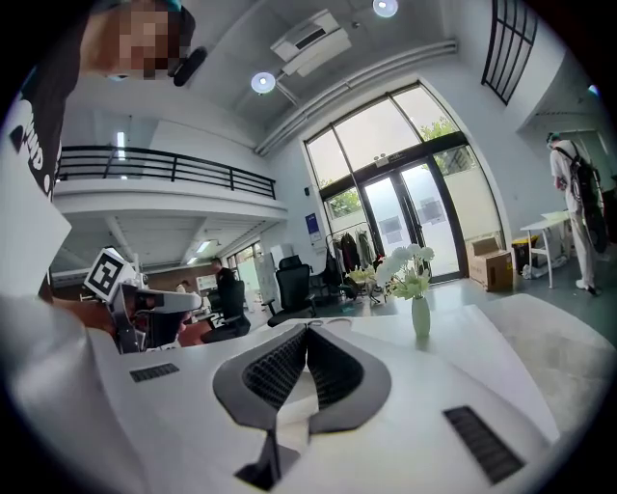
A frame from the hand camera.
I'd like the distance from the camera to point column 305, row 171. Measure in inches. 139.0 in
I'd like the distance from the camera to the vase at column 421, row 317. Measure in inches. 13.7 in
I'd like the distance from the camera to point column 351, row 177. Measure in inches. 124.8 in
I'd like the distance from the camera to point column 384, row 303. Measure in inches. 96.5 in
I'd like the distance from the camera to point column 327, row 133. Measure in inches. 136.7 in
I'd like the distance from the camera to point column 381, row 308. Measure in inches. 90.2 in
